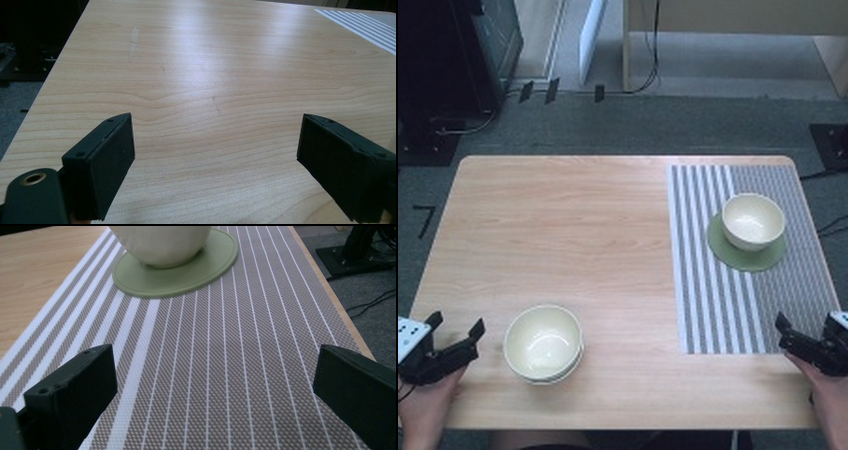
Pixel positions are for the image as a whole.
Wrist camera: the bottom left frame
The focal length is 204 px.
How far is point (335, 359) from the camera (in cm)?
7.8
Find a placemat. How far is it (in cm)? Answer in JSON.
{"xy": [223, 366], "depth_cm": 14.5}
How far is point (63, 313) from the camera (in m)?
0.23
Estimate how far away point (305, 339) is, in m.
0.15
